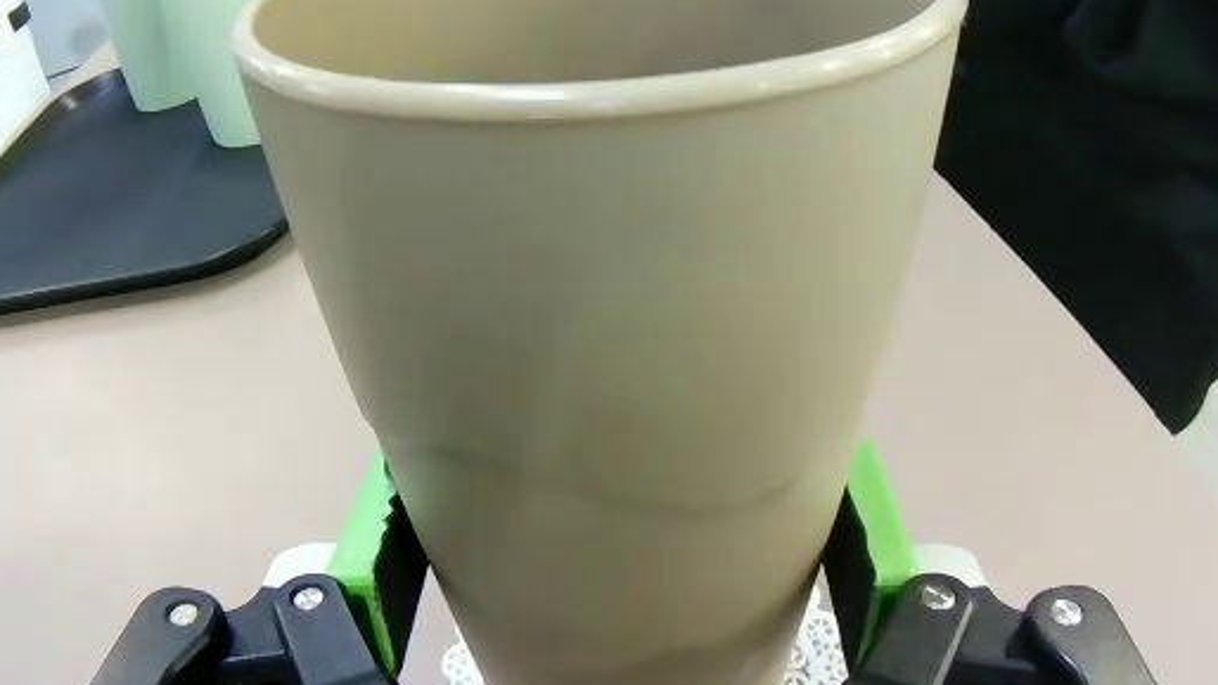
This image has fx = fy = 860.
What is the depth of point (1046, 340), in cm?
27.3
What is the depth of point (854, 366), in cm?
8.7
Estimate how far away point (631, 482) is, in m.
0.085
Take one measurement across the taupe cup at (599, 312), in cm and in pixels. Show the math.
Real size ~ 6.0 cm
Edge pixels: (302, 252), (871, 368)
Apparent size = sqrt((871 - 302)**2 + (368 - 252)**2) = 581 px
